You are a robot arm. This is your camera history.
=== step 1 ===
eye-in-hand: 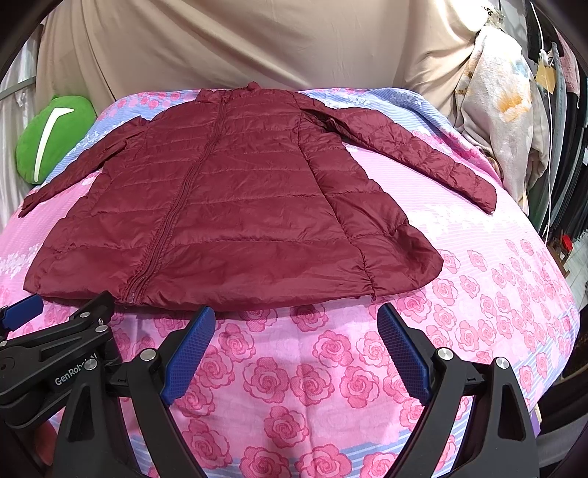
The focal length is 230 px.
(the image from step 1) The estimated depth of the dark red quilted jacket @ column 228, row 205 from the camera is 237 mm.
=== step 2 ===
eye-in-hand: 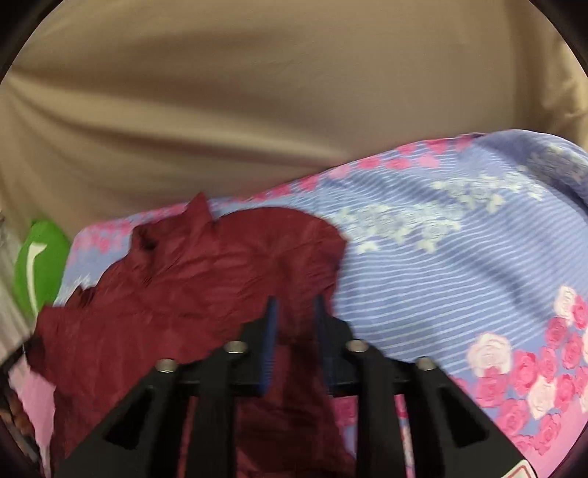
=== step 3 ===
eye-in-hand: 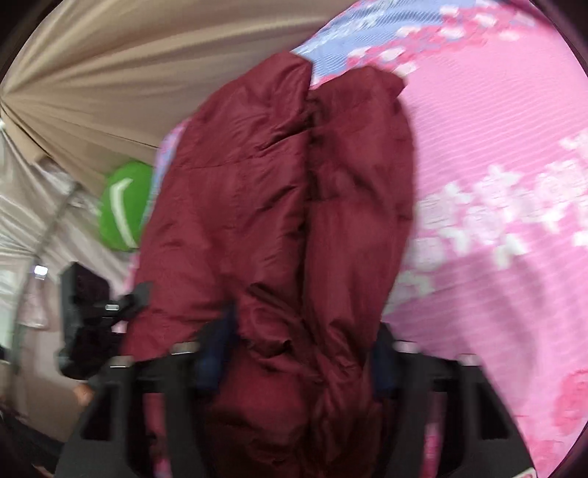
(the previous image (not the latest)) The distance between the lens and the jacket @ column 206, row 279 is 183 mm.
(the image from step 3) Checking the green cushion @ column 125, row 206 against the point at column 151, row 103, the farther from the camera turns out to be the green cushion @ column 125, row 206.
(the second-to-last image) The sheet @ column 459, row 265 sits 143 mm from the camera.
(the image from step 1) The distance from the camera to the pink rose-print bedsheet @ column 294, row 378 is 145 mm.
